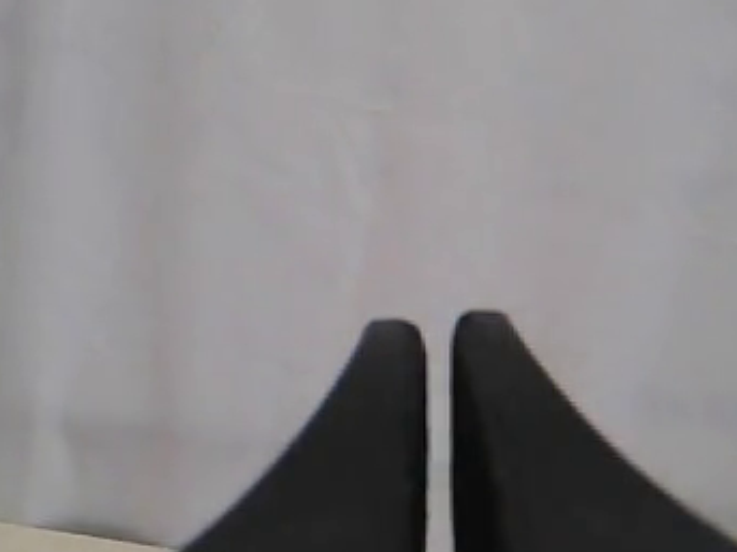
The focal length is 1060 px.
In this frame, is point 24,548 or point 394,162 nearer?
point 394,162

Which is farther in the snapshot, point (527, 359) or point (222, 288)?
point (222, 288)

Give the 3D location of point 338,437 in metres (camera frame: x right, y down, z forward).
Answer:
(-0.002, 0.013, 0.090)

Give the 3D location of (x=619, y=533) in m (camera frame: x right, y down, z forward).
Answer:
(0.017, 0.017, 0.073)

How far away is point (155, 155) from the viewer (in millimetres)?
938

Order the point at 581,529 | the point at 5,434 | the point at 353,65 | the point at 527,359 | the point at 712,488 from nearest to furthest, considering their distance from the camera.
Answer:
the point at 581,529 → the point at 527,359 → the point at 353,65 → the point at 712,488 → the point at 5,434

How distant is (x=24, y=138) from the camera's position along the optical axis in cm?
94.8

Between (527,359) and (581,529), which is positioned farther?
(527,359)

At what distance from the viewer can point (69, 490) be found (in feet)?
3.424

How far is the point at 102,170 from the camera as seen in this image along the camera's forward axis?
0.948 meters

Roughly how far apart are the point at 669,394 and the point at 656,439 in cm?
4.4

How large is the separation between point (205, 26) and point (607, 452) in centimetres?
86.1

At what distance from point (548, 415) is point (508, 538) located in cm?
1.8

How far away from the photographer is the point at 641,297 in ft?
3.029

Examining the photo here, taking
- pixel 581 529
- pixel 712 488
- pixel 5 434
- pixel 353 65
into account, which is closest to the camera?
pixel 581 529

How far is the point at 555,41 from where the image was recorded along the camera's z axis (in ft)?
2.847

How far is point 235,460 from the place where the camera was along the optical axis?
1.014 meters

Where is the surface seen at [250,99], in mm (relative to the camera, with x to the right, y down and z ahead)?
(-103, -153, 913)

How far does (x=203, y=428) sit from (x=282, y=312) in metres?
0.137

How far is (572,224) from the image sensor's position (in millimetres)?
911

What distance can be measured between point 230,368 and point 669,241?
1.337 ft

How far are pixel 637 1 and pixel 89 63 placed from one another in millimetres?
474

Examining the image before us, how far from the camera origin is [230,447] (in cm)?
101.0
